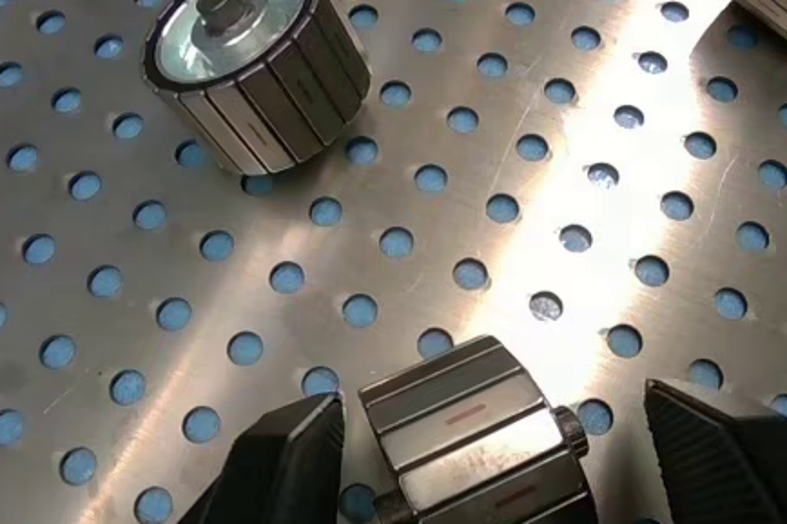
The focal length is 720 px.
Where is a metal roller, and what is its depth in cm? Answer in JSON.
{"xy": [252, 53], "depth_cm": 12.4}
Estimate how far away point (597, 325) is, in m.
0.128
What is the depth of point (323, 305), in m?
0.132
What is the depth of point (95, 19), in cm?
16.4
